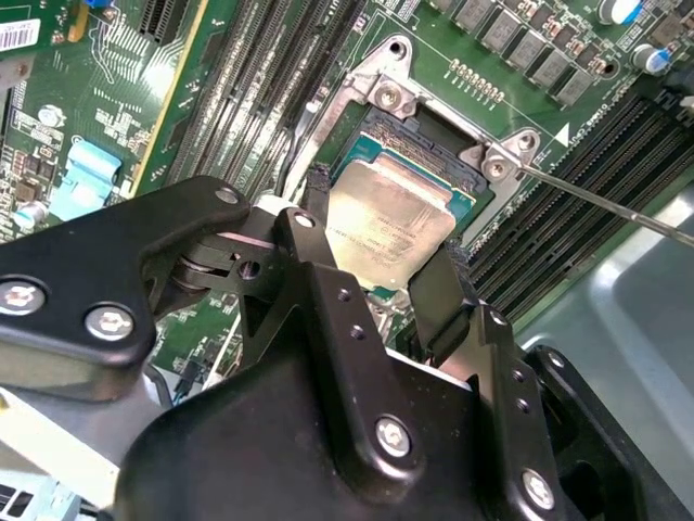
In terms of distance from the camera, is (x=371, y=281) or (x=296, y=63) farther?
(x=371, y=281)

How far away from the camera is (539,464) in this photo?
7.2 centimetres

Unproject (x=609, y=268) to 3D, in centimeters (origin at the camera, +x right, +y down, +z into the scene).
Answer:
(10.9, 0.4, 17.7)

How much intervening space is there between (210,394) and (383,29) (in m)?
0.120

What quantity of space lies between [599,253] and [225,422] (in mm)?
171

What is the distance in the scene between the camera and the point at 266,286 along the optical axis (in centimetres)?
10.8

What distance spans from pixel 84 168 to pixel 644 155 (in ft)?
0.669

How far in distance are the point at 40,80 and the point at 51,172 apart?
34 millimetres

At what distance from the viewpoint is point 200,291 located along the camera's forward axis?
0.101m

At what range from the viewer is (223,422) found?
5.8 cm

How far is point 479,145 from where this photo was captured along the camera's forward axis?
0.493 ft

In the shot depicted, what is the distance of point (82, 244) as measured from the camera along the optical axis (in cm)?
7.0

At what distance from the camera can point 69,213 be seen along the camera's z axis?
0.165 meters

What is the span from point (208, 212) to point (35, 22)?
0.238 feet

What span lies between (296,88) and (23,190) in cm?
11.5

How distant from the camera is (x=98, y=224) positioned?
0.076 metres

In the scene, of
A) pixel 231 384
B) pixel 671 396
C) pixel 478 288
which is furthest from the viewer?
pixel 478 288

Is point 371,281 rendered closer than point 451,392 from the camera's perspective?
No

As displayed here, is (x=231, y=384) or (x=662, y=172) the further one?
(x=662, y=172)

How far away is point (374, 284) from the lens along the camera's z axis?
160 mm

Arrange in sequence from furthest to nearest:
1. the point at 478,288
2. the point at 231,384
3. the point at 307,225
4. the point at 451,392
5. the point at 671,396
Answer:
the point at 478,288, the point at 671,396, the point at 307,225, the point at 451,392, the point at 231,384

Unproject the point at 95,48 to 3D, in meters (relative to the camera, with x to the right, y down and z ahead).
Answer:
(-0.082, -0.069, 0.140)

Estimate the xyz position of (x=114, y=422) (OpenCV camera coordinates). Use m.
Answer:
(-0.032, 0.023, 0.059)
